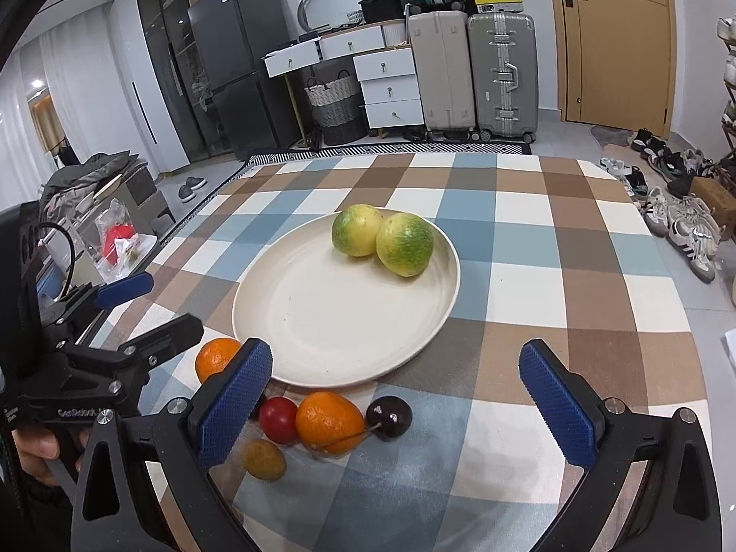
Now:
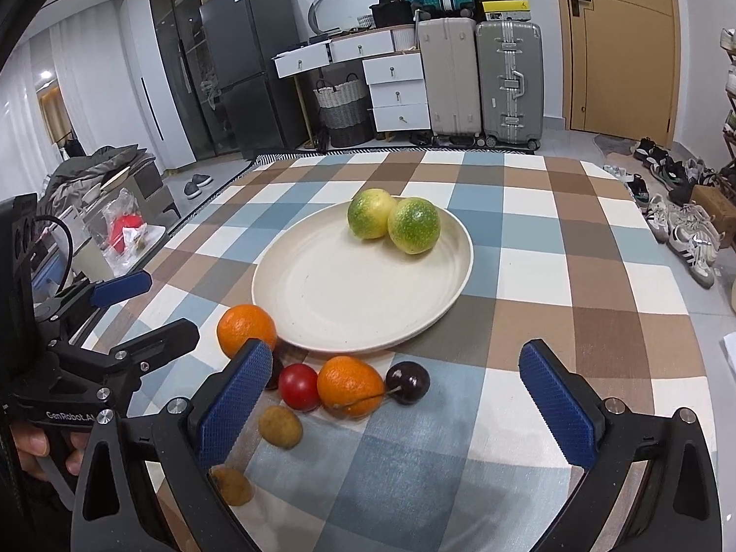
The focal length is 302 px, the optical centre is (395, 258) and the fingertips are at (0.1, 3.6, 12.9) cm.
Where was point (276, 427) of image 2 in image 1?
[260, 460]
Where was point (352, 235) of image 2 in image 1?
[338, 253]
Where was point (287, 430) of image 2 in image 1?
[270, 463]
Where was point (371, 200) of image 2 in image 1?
[356, 217]
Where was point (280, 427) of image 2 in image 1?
[263, 460]
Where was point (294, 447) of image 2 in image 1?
[279, 479]
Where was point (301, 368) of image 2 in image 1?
[281, 402]
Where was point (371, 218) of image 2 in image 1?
[356, 237]
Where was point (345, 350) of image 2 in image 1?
[325, 385]
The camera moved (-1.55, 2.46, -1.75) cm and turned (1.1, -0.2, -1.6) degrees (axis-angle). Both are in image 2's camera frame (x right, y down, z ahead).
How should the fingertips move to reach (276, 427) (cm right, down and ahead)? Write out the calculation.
In image 1: (260, 460)
Lens distortion: too large to triangulate
Estimated depth ≈ 17.5 cm
Right of the camera ≈ -8.3 cm
Down from the camera ≈ 11.8 cm
Offset = (right, down, depth) − fingertips = (-8.3, 11.8, 17.5) − (0.1, 3.6, 12.9) = (-8.4, 8.2, 4.6) cm
Would closing now pinch that exact spot? no
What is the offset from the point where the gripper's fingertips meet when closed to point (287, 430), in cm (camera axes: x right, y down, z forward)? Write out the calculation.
In image 1: (270, 463)
Lens distortion: too large to triangulate
Estimated depth ≈ 17.6 cm
Right of the camera ≈ -7.6 cm
Down from the camera ≈ 12.0 cm
Offset = (right, down, depth) − fingertips = (-7.6, 12.0, 17.6) − (0.1, 3.6, 12.9) = (-7.7, 8.4, 4.7) cm
Would closing now pinch that exact spot? no
